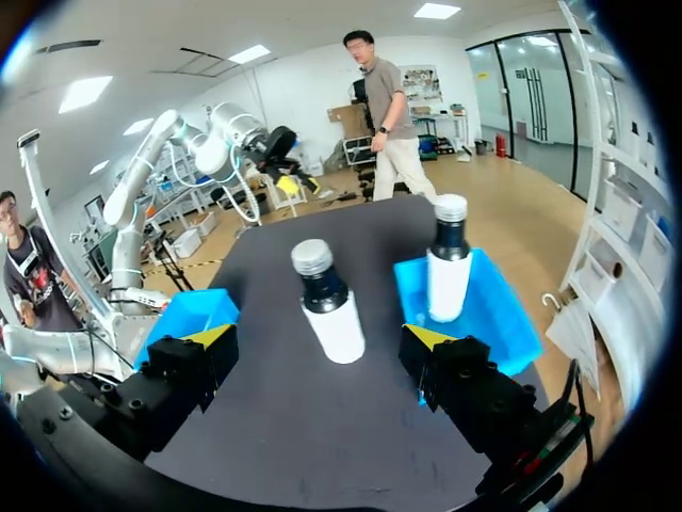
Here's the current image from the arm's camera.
- Could you tell me the width of the bottle at (327, 301)?
- 6.2 cm
- Please tell me the depth of the bottle at (327, 301) as seen from the camera.
- 24.6 cm
